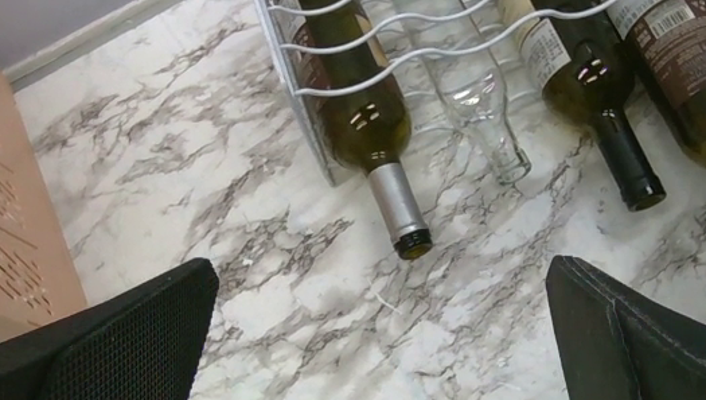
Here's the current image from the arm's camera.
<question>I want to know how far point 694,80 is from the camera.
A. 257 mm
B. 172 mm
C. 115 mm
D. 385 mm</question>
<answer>D</answer>
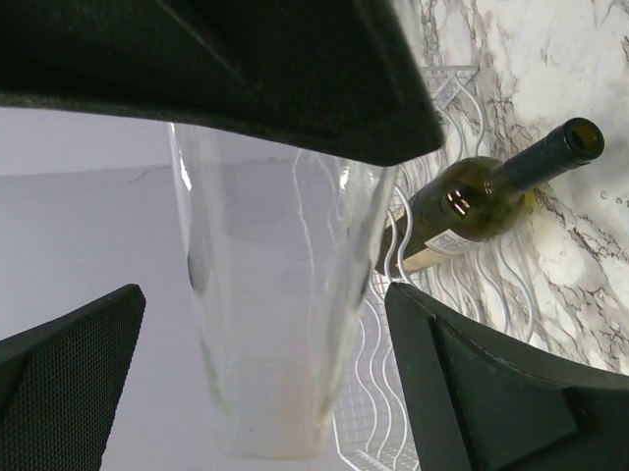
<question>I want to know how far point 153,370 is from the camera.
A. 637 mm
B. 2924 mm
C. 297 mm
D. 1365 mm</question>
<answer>A</answer>
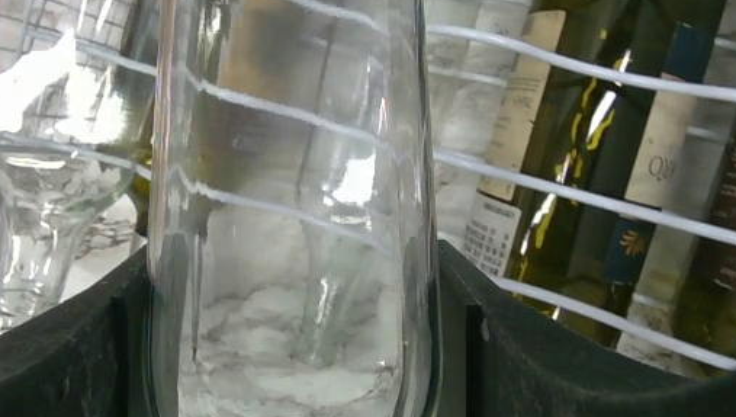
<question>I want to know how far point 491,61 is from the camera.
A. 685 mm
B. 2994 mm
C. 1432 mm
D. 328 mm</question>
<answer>D</answer>
